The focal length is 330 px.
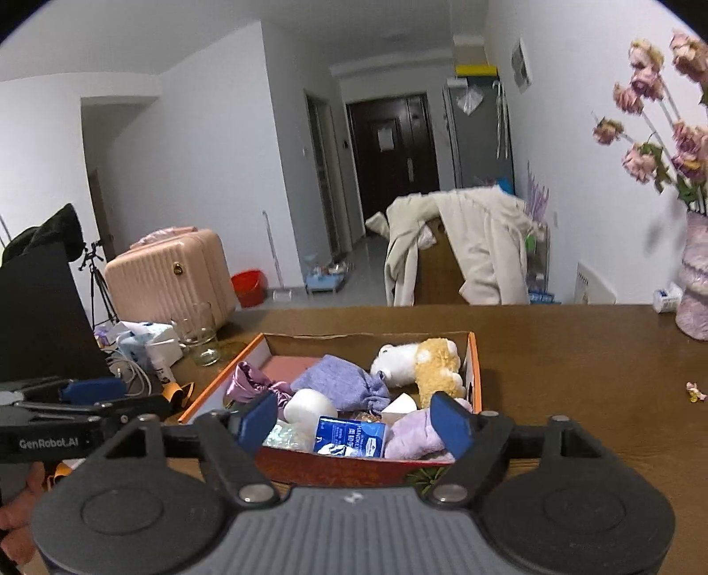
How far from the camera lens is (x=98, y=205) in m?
3.14

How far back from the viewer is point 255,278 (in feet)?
9.72

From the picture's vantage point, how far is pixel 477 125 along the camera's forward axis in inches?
93.49

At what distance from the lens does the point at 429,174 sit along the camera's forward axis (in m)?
4.22

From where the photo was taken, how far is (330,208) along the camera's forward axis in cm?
375.6

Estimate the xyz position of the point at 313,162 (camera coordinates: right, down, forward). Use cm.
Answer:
(-44.2, -166.4, 318.1)

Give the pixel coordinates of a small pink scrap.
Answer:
(694, 392)

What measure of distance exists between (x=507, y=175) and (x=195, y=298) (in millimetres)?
2824

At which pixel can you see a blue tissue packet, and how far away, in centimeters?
(350, 436), 32.1 centimeters

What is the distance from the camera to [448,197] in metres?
1.07

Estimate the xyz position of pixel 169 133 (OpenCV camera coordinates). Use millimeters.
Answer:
(-1889, -1892, 2552)

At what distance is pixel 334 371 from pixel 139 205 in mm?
3800

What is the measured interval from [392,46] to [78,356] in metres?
4.43

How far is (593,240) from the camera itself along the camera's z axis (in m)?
1.07

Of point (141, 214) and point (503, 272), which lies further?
point (141, 214)

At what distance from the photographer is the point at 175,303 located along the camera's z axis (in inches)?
24.92

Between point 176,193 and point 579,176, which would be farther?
point 176,193

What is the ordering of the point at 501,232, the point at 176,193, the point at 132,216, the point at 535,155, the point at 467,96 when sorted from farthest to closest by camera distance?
the point at 132,216, the point at 176,193, the point at 467,96, the point at 535,155, the point at 501,232

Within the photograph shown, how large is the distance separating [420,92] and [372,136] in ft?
3.13

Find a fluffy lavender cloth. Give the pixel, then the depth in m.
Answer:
(413, 433), 0.302 m
